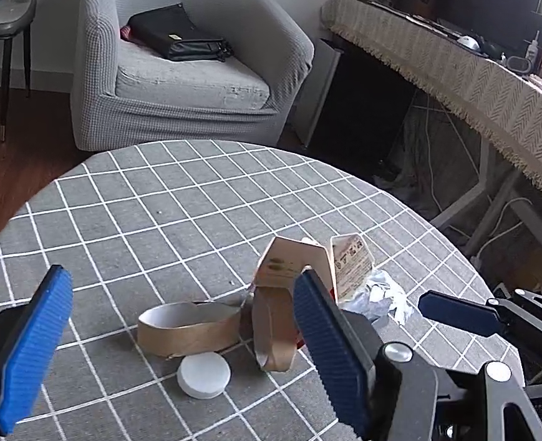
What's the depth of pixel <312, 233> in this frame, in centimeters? Approximately 36.9 centimeters
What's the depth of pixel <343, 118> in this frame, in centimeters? Approximately 165.8 centimeters
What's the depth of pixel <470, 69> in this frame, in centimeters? Approximately 91.2 centimeters
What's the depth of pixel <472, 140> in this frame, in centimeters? Approximately 139.7 centimeters
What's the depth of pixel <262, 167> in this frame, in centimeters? Approximately 43.3 centimeters
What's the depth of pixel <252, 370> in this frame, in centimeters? Approximately 23.7 centimeters
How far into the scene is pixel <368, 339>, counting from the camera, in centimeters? Approximately 9.4 centimeters
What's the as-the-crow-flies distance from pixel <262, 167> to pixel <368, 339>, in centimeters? Approximately 35.3 centimeters
